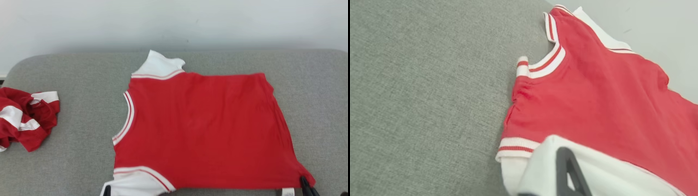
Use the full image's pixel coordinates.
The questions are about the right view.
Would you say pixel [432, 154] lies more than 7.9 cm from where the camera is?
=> yes
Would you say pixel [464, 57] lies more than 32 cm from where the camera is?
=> no
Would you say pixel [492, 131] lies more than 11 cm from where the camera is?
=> yes
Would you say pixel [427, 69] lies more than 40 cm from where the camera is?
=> no
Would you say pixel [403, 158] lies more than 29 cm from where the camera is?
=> no
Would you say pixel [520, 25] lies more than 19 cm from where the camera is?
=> yes
